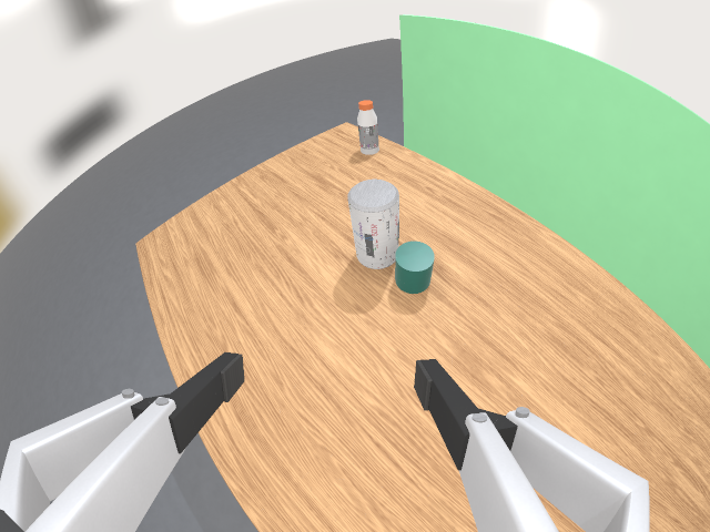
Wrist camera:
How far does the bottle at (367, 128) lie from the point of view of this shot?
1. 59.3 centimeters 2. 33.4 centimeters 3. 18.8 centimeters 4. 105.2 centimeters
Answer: 1
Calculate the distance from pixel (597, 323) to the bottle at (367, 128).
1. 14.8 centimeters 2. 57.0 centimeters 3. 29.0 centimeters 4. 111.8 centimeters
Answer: 2
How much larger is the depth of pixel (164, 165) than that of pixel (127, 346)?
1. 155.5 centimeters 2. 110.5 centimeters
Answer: 2
